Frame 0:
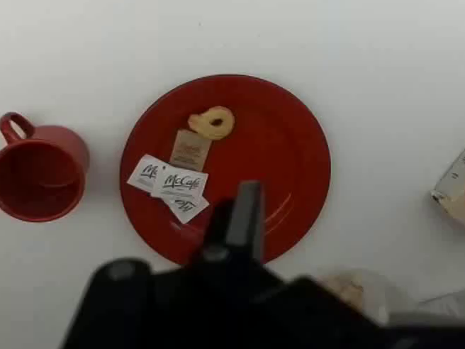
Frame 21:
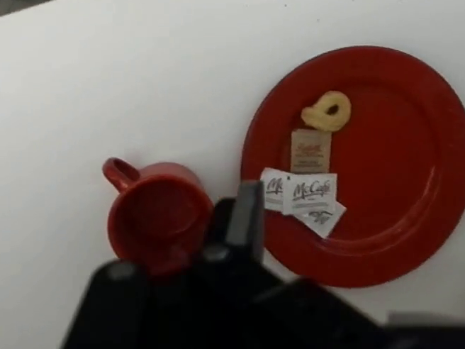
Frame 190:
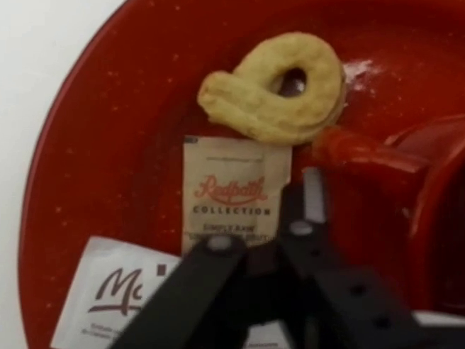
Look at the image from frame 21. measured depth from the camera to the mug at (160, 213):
52 cm.
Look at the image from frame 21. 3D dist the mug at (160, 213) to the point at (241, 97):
14 cm.
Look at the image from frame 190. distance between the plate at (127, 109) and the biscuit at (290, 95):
6 cm.
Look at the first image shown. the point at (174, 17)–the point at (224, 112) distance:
12 cm.
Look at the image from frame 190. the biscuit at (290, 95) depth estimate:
20 cm.
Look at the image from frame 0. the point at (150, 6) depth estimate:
59 cm.
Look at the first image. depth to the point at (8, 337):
71 cm.
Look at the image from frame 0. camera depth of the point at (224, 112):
63 cm.
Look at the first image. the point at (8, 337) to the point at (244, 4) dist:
51 cm.
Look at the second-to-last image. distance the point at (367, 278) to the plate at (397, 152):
14 cm.
